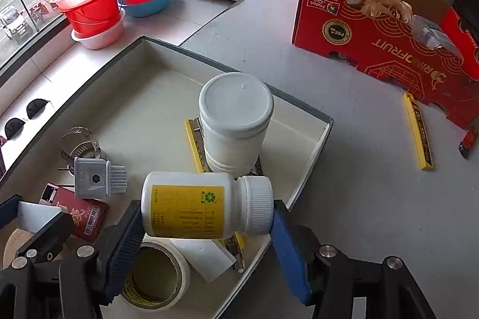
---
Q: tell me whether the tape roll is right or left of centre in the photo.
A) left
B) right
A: A) left
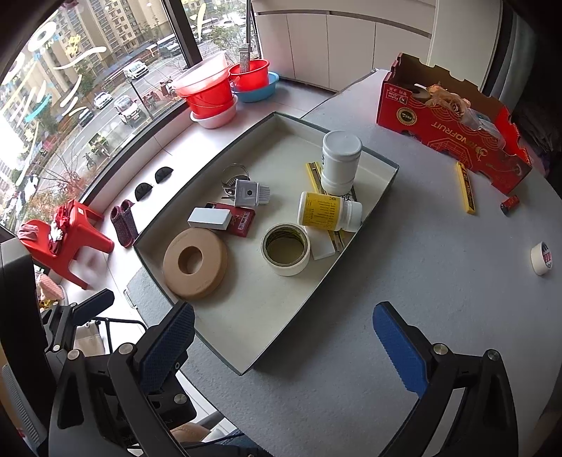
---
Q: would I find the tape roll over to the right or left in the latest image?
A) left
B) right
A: A) left
